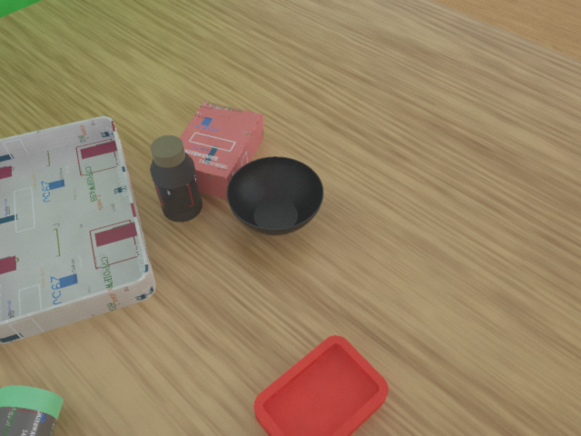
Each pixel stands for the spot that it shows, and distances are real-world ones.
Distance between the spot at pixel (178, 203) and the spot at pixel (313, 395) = 0.22 m
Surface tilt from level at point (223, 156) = 0 deg
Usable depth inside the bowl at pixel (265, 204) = 0.04 m
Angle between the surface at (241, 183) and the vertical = 26 deg
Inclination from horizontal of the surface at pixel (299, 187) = 53 deg
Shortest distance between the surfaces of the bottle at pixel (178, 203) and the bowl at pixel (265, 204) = 0.03 m
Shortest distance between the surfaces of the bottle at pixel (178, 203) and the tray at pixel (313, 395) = 0.19 m
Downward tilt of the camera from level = 52 deg
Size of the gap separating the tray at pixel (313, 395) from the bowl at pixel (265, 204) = 0.10 m
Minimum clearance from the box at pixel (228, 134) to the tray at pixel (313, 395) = 0.19 m
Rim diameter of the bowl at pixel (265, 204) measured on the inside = 0.09 m
